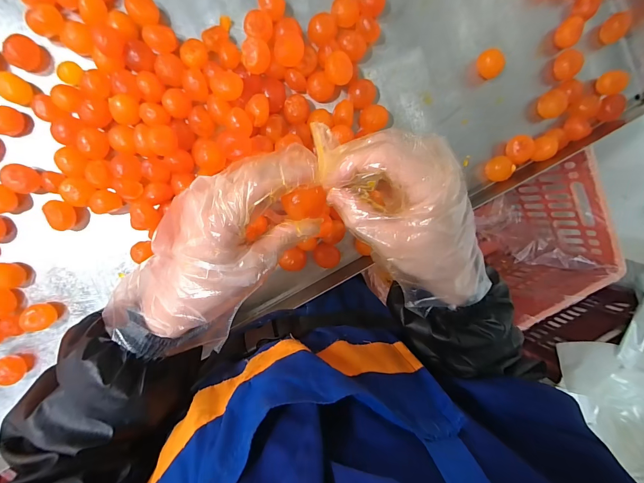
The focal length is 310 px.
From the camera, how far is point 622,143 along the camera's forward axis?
27.88 inches

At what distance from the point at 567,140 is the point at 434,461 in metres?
0.423

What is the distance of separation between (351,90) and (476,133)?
0.172 meters

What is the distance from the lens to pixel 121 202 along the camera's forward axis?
347 millimetres

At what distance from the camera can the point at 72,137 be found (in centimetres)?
33.0

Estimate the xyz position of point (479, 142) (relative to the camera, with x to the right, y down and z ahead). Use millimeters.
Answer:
(201, -128, 412)

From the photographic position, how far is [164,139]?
32.1 centimetres

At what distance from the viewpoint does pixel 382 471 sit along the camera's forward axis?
181 millimetres

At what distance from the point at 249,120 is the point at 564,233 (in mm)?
699

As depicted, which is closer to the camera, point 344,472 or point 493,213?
point 344,472

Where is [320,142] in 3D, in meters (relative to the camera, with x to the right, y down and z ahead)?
(-0.001, -0.058, 0.183)

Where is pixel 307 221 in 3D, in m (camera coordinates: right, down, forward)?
(-0.010, -0.013, 0.210)

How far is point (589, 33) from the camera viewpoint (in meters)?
0.431

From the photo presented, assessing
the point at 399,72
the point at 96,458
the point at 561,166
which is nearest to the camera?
the point at 96,458

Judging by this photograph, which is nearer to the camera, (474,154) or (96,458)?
(96,458)

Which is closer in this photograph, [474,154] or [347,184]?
[347,184]

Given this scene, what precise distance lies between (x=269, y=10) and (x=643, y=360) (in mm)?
849

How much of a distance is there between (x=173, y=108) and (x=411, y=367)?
0.355 meters

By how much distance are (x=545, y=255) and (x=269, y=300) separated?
623 mm

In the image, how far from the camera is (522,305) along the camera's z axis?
616 millimetres

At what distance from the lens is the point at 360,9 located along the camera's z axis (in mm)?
364

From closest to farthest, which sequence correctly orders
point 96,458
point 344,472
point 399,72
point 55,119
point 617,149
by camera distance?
point 344,472 < point 96,458 < point 55,119 < point 399,72 < point 617,149

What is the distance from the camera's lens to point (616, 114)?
41.6cm
